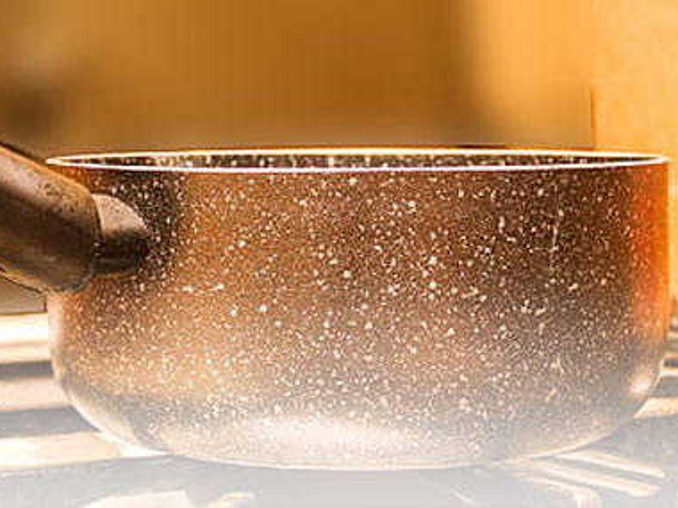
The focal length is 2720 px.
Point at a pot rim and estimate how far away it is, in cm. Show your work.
Location: (200, 154)
Opposite edges: (52, 159), (661, 159)
Apparent span = 661 - 52 = 609 px
True span ≈ 17.8 cm
Depth = focal length * true span / apparent span = 2720 * 17.8 / 609 = 79.5 cm
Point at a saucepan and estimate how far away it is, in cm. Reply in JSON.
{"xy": [247, 264], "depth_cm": 69.6}
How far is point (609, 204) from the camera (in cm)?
70.8
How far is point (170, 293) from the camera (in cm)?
70.3
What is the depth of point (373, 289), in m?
0.687
